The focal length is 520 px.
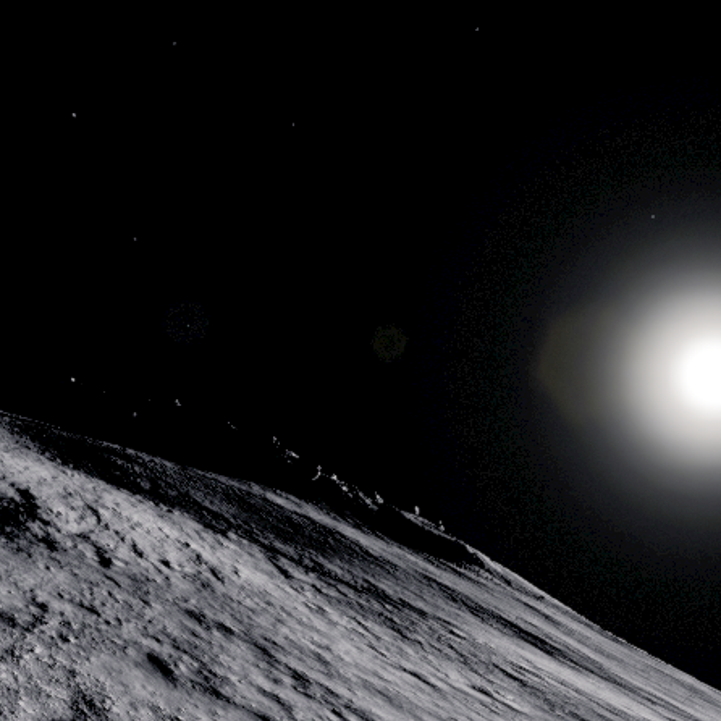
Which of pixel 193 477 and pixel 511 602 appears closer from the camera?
pixel 193 477

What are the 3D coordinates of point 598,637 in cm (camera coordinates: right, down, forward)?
(2723, 3242, 6594)

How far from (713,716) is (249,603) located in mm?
45542

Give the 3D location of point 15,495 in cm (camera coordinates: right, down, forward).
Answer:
(-1244, 489, 1747)

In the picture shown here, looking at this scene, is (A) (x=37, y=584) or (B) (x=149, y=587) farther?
(B) (x=149, y=587)

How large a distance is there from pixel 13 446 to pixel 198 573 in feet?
63.8

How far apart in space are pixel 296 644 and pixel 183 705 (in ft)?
22.9

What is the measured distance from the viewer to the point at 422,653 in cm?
1948

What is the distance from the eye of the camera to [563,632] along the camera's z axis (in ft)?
173

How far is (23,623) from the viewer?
716 cm

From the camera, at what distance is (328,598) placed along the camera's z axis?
23.3 metres

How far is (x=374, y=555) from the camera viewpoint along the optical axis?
4415 centimetres

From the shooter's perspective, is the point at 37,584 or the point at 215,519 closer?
the point at 37,584

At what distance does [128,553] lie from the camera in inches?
632

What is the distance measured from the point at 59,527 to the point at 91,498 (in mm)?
6953

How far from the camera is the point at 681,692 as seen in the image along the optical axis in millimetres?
51265

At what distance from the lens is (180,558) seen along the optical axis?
1850cm

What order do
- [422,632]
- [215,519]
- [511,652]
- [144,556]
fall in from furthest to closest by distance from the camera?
[215,519] → [511,652] → [422,632] → [144,556]

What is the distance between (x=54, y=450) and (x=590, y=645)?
50966 millimetres

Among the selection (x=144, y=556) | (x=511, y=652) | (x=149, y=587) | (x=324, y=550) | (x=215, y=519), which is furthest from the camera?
(x=324, y=550)

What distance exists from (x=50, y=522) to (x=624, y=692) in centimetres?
3449

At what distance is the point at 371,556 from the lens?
140 feet

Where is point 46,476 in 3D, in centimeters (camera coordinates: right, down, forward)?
(-1491, 551, 2310)
